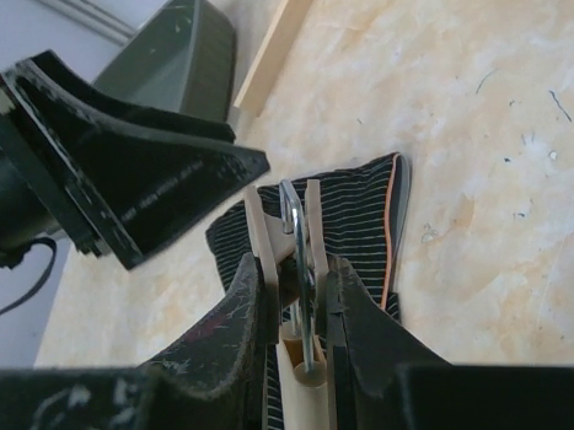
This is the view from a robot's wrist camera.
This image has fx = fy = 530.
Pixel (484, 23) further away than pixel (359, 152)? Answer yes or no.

No.

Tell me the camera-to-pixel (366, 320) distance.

3.8 inches.

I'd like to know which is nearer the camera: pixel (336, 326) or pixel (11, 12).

Pixel (336, 326).

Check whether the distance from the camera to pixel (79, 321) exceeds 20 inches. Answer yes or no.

Yes.

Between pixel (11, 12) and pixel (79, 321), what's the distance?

20.0 inches.

